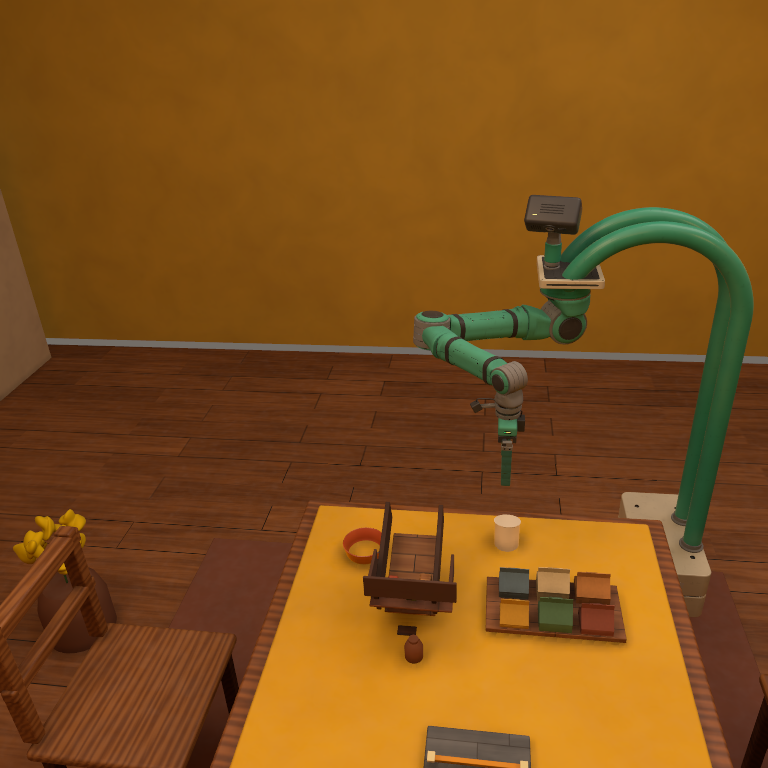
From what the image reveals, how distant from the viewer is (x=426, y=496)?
3.494 m

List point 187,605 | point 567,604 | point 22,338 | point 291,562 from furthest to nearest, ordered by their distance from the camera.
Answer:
1. point 22,338
2. point 187,605
3. point 291,562
4. point 567,604

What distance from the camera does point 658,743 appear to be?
5.005 feet

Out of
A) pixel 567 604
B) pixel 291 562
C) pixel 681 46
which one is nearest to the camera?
pixel 567 604

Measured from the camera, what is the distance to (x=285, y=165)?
173.84 inches

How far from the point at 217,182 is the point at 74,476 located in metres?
1.997

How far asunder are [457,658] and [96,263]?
13.555 feet

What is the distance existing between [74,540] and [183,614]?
96.1cm

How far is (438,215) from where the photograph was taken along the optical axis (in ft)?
14.546

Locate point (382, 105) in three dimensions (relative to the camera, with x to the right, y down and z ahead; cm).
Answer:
(-0.9, -161.2, 416.3)

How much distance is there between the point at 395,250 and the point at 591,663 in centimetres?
327.7

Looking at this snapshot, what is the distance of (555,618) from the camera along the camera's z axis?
176.2 cm

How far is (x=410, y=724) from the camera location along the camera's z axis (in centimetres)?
158.9

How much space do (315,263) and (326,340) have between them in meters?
0.560

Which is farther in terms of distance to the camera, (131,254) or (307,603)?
(131,254)

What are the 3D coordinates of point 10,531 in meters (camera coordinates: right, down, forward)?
(-1.764, 0.697, 3.397)

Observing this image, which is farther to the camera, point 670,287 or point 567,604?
point 670,287

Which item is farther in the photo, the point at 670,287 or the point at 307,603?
the point at 670,287

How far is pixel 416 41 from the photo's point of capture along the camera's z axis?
3.972 m

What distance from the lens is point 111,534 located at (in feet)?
10.983

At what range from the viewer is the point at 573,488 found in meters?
3.500

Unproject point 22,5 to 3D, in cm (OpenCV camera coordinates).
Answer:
(-209.8, -219.6, 417.3)

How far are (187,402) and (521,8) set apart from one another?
2.913m
